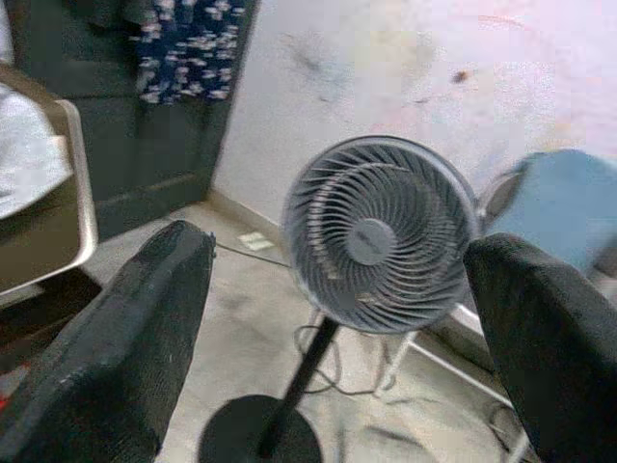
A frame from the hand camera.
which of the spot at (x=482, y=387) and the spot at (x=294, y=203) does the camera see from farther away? spot at (x=482, y=387)
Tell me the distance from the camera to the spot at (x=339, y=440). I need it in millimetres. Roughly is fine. 972
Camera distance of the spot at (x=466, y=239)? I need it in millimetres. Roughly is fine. 465
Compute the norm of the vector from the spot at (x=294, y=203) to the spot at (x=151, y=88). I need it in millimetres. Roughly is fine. 669
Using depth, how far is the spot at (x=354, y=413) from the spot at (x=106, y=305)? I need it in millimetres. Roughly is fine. 1114
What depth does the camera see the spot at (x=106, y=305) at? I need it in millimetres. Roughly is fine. 62
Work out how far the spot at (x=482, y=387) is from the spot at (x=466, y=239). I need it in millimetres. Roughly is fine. 820
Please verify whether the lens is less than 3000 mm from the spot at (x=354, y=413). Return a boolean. True
